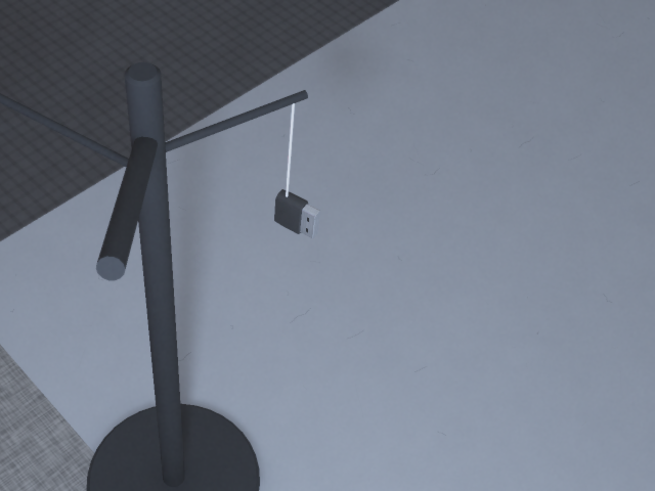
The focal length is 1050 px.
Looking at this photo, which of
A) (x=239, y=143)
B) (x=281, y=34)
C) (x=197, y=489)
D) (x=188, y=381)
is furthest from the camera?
(x=281, y=34)

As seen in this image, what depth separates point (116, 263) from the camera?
45.1 centimetres

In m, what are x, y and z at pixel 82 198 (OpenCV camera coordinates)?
(-0.252, -0.048, 1.074)

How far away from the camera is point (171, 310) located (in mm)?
679

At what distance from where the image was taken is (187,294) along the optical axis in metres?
1.009

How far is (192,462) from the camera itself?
34.67 inches

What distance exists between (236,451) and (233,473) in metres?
0.020

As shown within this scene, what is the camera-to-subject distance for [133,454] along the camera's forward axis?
88.1cm

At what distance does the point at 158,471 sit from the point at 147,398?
8.1 centimetres

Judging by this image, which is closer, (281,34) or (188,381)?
(188,381)

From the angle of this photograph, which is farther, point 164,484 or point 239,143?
point 239,143

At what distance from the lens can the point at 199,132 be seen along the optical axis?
0.582m

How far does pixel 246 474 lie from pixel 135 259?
0.263 m

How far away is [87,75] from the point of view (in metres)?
2.556

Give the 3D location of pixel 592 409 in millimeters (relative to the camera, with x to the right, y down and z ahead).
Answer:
(241, 150, 962)

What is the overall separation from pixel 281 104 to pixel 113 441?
41.0 centimetres

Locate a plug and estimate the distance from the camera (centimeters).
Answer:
(297, 214), 66.8 centimeters

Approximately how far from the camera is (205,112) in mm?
2506
